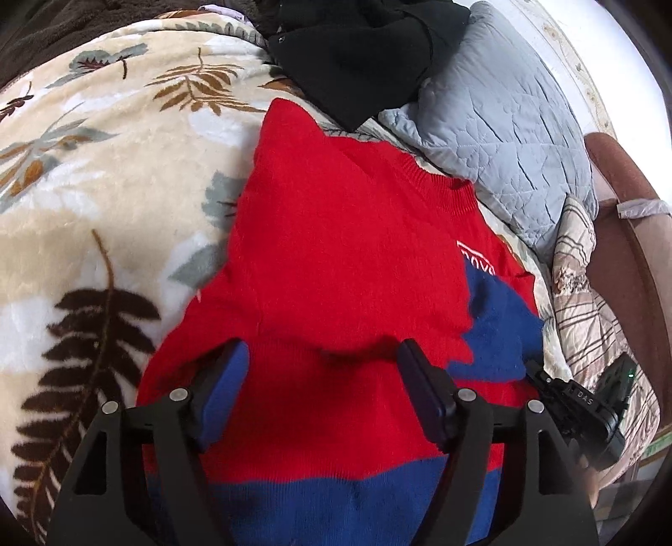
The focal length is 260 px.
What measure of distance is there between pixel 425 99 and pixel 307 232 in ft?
1.102

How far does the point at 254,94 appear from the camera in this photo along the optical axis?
0.233m

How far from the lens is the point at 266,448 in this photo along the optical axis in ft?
0.299

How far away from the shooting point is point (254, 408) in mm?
100

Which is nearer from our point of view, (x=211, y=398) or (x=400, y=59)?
(x=211, y=398)

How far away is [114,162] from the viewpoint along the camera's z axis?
119 millimetres

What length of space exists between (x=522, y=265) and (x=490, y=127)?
24.0 cm

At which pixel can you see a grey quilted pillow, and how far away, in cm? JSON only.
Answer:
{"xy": [504, 126], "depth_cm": 28.3}

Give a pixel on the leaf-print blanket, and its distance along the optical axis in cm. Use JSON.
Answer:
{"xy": [105, 202], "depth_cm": 10.9}

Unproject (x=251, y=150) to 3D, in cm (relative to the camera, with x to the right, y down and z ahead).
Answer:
(-5.8, -10.0, 18.6)

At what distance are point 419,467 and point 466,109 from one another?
0.406 m

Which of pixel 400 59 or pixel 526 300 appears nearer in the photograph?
pixel 400 59

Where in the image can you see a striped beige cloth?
(588, 303)

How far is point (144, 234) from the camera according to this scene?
11.7 centimetres

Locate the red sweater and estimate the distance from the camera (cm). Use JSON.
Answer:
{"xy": [336, 261], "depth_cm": 13.2}

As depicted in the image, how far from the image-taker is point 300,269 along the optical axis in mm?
123

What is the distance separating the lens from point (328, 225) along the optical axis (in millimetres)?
137

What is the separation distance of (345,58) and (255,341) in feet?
1.052

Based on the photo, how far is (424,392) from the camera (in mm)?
83

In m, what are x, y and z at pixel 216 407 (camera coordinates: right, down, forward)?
(-0.035, 0.044, 0.073)

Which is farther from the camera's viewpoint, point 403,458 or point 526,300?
point 526,300
